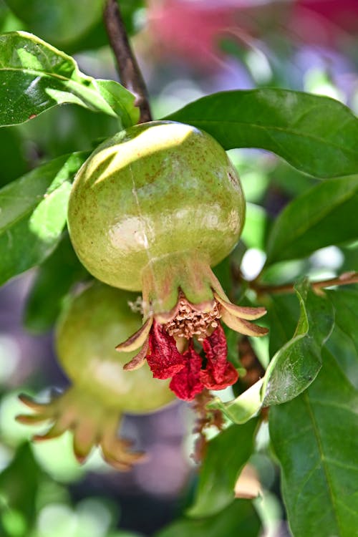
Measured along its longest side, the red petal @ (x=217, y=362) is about 2 cm.
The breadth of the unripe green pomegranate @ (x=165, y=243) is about 5 cm.
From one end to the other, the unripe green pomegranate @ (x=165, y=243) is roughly 8 cm.
